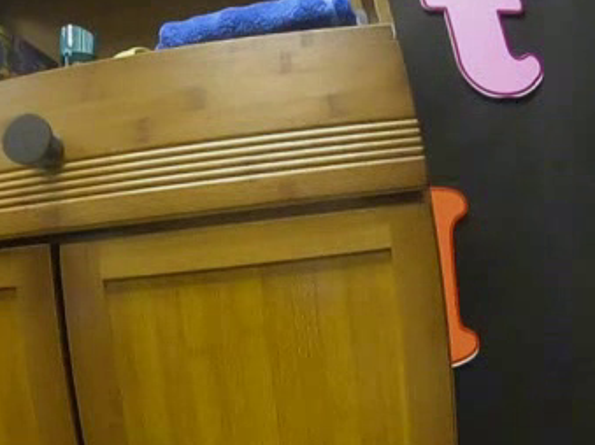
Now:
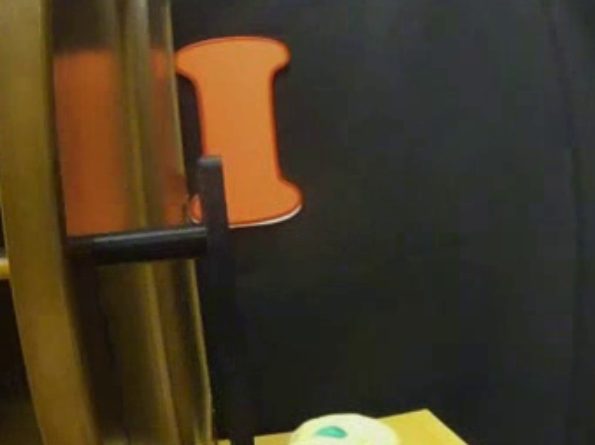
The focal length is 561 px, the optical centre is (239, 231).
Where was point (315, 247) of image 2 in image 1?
[491, 384]
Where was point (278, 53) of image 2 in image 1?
[457, 202]
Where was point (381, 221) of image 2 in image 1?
[552, 356]
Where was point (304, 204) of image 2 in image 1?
[482, 346]
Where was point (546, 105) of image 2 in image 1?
out of view
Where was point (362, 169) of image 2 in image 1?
[536, 308]
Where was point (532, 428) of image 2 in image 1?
out of view
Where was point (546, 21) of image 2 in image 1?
out of view
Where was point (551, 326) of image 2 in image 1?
out of view
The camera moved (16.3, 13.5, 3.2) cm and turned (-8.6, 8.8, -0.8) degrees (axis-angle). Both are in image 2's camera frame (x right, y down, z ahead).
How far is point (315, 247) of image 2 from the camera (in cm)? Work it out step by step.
Same point in image 1: (491, 384)
Lens distortion: too large to triangulate
Depth ~ 89.7 cm
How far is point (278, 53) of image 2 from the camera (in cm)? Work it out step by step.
Same point in image 1: (457, 202)
Lens distortion: too large to triangulate
Depth ~ 85.6 cm
